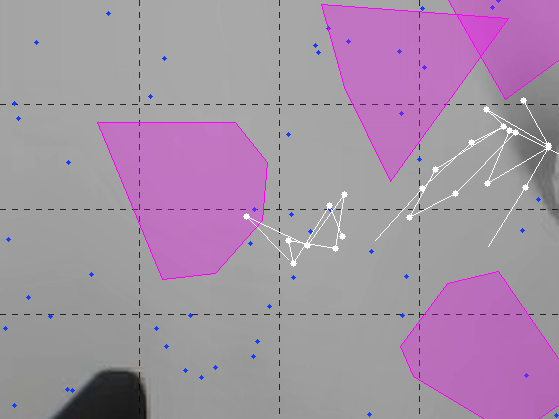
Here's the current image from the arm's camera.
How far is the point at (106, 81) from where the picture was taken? 533mm.
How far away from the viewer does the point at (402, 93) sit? 516mm.
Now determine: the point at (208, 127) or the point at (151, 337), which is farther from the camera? The point at (208, 127).
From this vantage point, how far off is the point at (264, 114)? 511mm.
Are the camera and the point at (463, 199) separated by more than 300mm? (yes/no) Yes.
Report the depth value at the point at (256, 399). 408mm.
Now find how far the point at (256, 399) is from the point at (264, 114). 161mm.
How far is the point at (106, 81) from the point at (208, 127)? 66mm.
